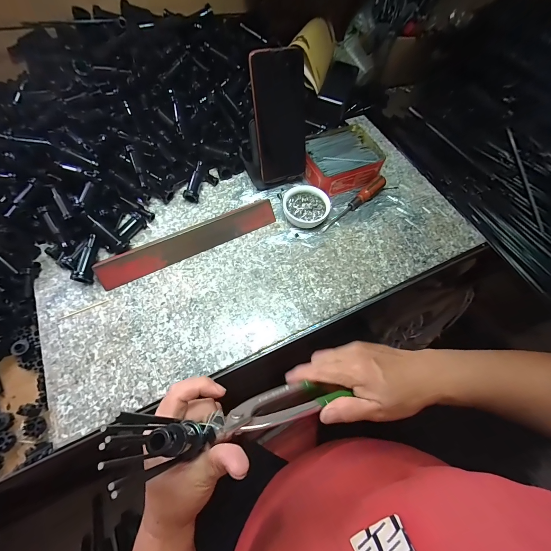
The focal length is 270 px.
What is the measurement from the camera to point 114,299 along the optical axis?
36.5 centimetres

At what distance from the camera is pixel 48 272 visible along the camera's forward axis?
1.247 feet

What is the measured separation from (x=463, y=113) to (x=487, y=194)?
17.0 cm

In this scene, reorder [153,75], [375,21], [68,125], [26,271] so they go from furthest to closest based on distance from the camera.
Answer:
1. [375,21]
2. [153,75]
3. [68,125]
4. [26,271]

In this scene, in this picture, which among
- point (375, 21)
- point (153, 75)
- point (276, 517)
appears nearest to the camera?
point (276, 517)

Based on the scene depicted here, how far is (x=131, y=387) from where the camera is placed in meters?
0.32

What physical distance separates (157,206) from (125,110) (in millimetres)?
153

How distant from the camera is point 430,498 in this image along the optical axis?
220mm

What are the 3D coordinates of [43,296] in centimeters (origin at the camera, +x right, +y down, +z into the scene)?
(-30.7, 2.7, 36.3)

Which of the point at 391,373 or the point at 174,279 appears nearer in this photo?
the point at 391,373

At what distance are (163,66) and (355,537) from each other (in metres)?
0.64

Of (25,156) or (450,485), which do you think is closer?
(450,485)

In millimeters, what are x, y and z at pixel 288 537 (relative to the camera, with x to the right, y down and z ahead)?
(11, 238, 249)

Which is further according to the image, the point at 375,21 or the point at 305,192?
the point at 375,21

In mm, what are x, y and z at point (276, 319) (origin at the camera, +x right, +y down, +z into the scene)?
(1, 58, 362)

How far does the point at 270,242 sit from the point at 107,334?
0.25m

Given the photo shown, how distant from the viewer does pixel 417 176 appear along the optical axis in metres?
0.51

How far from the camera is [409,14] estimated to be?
560mm

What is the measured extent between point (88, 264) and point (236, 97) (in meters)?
0.39

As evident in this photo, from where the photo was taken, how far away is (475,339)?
3.873 ft

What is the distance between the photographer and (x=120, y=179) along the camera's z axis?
1.398 ft

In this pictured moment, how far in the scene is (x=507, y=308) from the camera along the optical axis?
3.095 ft

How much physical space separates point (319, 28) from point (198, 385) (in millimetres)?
696
